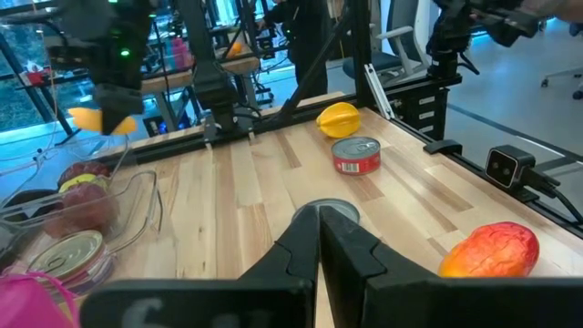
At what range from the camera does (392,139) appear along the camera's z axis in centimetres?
58.6

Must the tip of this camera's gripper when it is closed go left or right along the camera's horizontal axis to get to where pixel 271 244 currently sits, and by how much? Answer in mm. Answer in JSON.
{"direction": "left", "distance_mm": 40}

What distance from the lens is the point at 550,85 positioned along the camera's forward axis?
2.64 metres

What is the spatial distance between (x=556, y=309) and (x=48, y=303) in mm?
296

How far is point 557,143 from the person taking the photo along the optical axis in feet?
6.08

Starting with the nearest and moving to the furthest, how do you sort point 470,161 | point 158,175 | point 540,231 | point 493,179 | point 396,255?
point 396,255 → point 540,231 → point 493,179 → point 470,161 → point 158,175

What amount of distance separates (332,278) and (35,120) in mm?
5115

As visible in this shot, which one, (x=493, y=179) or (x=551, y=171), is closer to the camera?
(x=493, y=179)

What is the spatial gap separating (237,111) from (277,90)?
2.85m

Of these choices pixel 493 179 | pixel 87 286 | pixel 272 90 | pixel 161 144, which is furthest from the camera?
pixel 272 90

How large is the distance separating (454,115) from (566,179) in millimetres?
1062

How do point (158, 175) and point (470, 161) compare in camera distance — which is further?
point (158, 175)

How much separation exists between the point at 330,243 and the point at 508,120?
2.72 metres

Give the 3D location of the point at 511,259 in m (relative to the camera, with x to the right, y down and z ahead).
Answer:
(0.188, 0.080, 0.252)

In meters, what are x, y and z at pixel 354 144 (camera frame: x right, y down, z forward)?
(0.109, -0.040, 0.525)

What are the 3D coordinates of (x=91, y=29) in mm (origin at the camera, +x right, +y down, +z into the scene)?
(-228, -155, 329)

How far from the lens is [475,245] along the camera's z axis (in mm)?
266

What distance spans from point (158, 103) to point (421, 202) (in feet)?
6.43

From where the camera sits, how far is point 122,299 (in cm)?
3.5

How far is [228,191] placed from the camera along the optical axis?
1.736ft

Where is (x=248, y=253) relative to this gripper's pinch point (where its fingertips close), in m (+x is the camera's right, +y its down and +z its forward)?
(-0.069, 0.094, 0.275)

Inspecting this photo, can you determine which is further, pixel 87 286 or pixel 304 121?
pixel 304 121

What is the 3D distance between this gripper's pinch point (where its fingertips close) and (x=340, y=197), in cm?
35.3

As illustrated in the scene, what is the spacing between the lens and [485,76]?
3.15 metres

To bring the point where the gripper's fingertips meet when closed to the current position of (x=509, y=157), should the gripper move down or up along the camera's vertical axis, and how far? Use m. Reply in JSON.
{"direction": "up", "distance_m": 0.032}

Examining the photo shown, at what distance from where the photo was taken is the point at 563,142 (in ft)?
6.08

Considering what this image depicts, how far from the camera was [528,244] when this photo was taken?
10.31 inches
